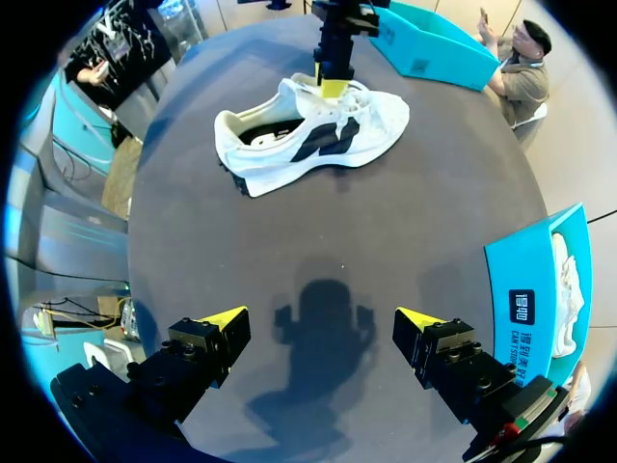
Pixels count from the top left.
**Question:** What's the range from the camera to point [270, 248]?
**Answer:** 26.5 centimetres.

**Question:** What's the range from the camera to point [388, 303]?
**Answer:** 25.0 centimetres.

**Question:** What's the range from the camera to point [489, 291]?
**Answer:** 24.8 centimetres.

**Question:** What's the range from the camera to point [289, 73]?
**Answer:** 33.4 centimetres.

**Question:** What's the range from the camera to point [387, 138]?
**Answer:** 25.9 centimetres.

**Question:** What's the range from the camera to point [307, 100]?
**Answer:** 19.2 centimetres.

